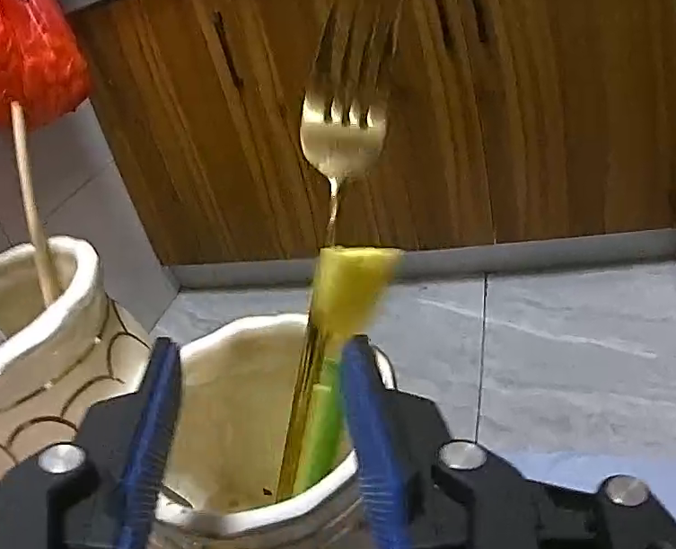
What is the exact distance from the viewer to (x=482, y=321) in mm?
1072

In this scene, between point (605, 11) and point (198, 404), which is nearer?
point (198, 404)

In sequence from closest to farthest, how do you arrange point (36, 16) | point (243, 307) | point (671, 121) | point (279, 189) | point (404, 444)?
point (404, 444) → point (36, 16) → point (671, 121) → point (279, 189) → point (243, 307)

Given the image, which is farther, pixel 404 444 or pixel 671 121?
pixel 671 121

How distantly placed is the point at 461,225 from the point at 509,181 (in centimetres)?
13.8

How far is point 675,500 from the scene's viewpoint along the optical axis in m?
0.193

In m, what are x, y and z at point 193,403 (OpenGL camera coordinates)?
(-0.046, -0.043, -0.172)

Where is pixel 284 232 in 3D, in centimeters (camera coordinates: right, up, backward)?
(-11.7, 9.2, -120.3)

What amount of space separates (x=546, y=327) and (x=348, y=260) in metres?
0.957

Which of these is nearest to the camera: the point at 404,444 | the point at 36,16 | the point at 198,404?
the point at 404,444

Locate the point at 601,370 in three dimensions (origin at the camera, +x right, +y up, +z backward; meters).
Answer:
(0.471, -0.176, -0.893)

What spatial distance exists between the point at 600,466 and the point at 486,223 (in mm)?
898

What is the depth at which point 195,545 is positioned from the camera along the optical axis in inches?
4.90

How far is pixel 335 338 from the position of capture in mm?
155

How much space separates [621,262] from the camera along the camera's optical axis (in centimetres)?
106.7

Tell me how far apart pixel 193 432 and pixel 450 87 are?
881 millimetres

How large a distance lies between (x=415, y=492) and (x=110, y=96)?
1.181 m

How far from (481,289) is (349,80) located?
3.389 ft

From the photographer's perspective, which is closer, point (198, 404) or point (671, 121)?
point (198, 404)

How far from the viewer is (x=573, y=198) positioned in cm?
100.4

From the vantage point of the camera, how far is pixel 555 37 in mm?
829

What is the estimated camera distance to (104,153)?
3.752 ft

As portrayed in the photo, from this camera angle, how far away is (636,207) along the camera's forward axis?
982 mm
